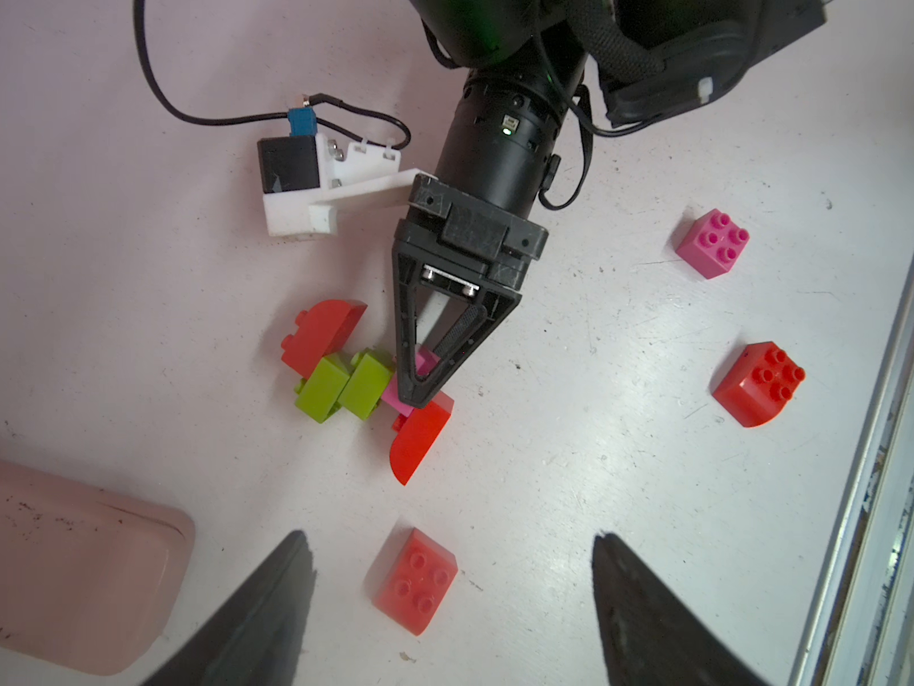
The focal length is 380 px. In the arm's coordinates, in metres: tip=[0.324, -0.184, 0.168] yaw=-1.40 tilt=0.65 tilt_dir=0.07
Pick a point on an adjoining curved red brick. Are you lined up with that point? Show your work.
Adjoining curved red brick: pixel (420, 442)
Going straight down, the gripper lands at: (428, 466)
Gap right in the image: about -0.005 m
Gap up in the image: about 0.016 m
Image right, in the arm's axes = (cos(yaw), sin(yaw)) = (cos(-1.40), sin(-1.40)) = (0.170, -0.985)
Image up, in the arm's axes = (-sin(yaw), cos(yaw)) = (0.985, 0.170)
Move = gap right * image right + gap up * image up = -0.005 * (0.170, -0.985) + 0.016 * (0.985, 0.170) = (0.015, 0.008) m
Goal = tip + move = (0.324, -0.184) + (0.015, 0.008) = (0.339, -0.176) m
Length of the move = sqrt(0.015^2 + 0.008^2) = 0.017 m
Lined up (within 0.02 m)? 0.017 < 0.02, so yes
